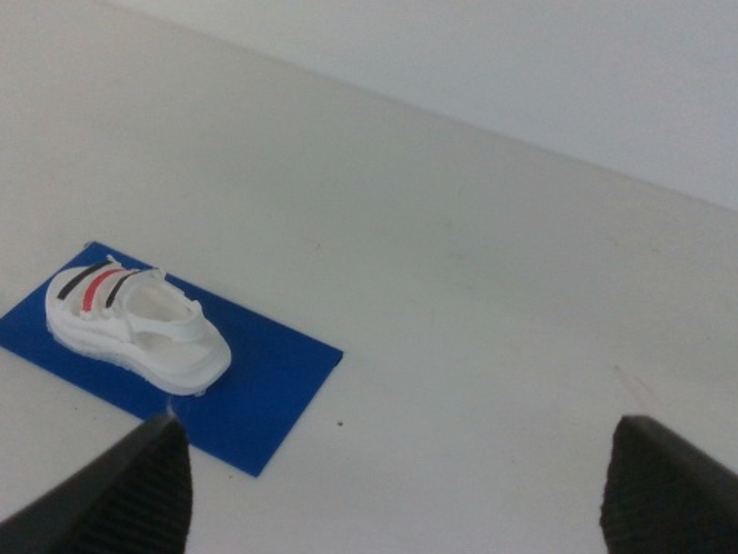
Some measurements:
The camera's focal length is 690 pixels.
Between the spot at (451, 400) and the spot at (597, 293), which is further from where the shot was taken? Of the spot at (597, 293) and the spot at (451, 400), the one farther from the camera is the spot at (597, 293).
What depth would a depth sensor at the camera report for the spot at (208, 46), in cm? The camera is separated from the spot at (208, 46) by 69 cm.
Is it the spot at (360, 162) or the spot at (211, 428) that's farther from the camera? Of the spot at (360, 162) and the spot at (211, 428), the camera is farther from the spot at (360, 162).
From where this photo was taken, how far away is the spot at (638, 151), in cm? Relative to the camera, the spot at (638, 151) sits at a depth of 60 cm.
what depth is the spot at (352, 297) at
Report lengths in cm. The spot at (352, 297) sits 49 cm from the camera.
